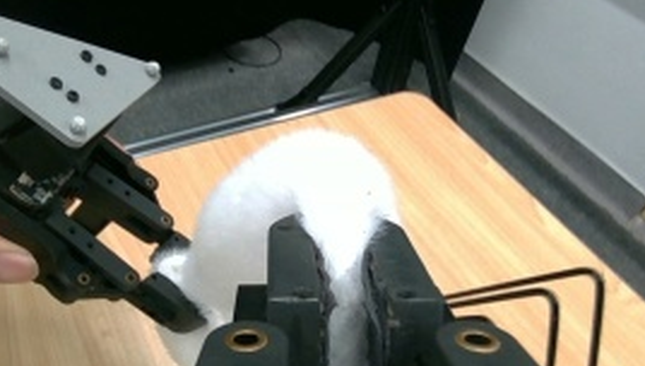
<question>Is the spot at (167, 311) nearer the camera than the spot at (51, 27) is?
A: No B: Yes</question>
<answer>B</answer>
<question>Tell me if the spot at (237, 83) is farther away than the spot at (126, 90).
A: Yes B: No</question>
<answer>A</answer>
<question>What's the camera's distance to the spot at (131, 136)?
A: 14.8 feet B: 8.2 feet C: 2.5 feet D: 4.6 feet</question>
<answer>D</answer>
<question>What distance separates the spot at (176, 121) from the camera?
A: 12.0 feet B: 7.6 feet C: 3.0 feet D: 4.8 feet</question>
<answer>D</answer>
<question>Not the pixel distance, the real one: how far is the spot at (256, 10) from the spot at (176, 121)?
A: 1.4 feet B: 6.2 feet C: 2.9 feet</question>
<answer>A</answer>
<question>From this vantage point, how far off is the spot at (256, 10)?
A: 5.3 feet B: 9.6 feet C: 17.6 feet</question>
<answer>A</answer>
<question>Distance of the spot at (237, 83) relative to the spot at (51, 27)?
A: 1.8 feet B: 3.5 feet</question>
<answer>A</answer>
